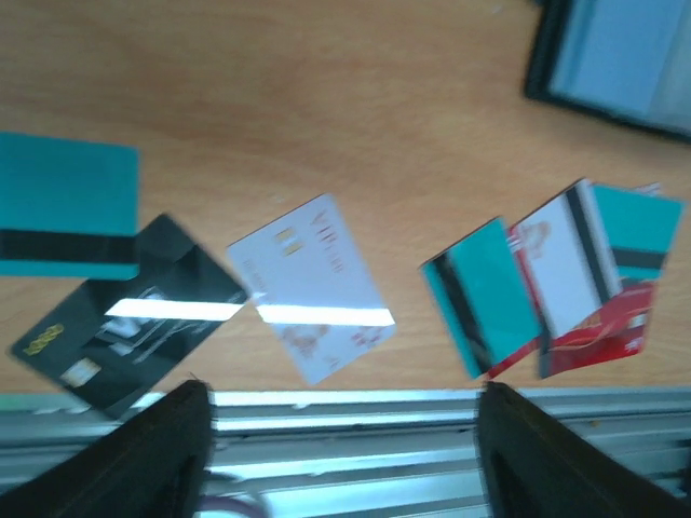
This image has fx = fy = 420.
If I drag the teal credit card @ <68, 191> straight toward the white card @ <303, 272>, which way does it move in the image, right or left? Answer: right
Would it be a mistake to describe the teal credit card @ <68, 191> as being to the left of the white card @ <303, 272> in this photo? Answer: no
